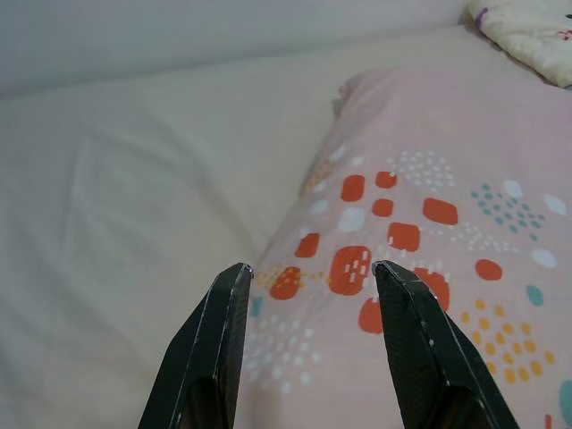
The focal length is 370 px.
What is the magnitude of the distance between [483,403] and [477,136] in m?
0.400

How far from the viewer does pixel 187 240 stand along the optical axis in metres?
0.492

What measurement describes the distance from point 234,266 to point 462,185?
0.303 metres

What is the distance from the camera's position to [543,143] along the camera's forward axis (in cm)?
40.3

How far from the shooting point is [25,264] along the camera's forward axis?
19.00 inches

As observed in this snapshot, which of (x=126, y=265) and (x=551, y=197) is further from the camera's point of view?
(x=126, y=265)

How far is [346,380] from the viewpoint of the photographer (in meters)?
0.247

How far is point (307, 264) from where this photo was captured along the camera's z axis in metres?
0.320

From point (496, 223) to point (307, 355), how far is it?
0.656 feet

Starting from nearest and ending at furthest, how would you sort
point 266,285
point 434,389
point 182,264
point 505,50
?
point 434,389 → point 266,285 → point 182,264 → point 505,50

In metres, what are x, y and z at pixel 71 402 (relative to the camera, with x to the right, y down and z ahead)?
(-0.218, 0.191, 0.368)

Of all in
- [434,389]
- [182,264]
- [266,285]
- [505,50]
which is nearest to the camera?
[434,389]

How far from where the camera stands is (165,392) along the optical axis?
0.210ft

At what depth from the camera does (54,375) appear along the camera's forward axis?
38.6 cm

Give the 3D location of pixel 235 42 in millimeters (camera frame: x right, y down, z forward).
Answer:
(-119, -399, 840)

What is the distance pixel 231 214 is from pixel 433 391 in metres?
0.462

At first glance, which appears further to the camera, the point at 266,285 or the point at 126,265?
the point at 126,265

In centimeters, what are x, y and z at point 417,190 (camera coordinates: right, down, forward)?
(12.4, -2.3, 34.3)

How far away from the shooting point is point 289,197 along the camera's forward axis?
532 mm

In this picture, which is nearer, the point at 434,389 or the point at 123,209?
the point at 434,389

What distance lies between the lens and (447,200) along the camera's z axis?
0.331 meters

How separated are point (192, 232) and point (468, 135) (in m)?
0.364

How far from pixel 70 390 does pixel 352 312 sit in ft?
1.023
